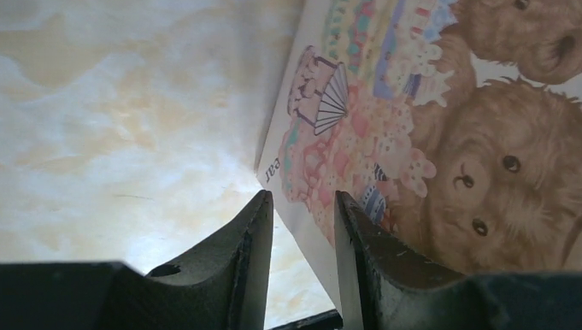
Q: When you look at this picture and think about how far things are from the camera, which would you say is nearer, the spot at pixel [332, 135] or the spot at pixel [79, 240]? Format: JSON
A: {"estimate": "spot at pixel [332, 135]"}
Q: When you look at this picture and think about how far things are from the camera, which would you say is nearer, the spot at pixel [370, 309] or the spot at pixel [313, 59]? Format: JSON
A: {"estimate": "spot at pixel [370, 309]"}
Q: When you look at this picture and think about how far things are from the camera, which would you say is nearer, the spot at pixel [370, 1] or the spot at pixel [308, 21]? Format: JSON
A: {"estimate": "spot at pixel [370, 1]"}
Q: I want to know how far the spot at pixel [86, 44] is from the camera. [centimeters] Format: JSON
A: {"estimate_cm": 16.1}
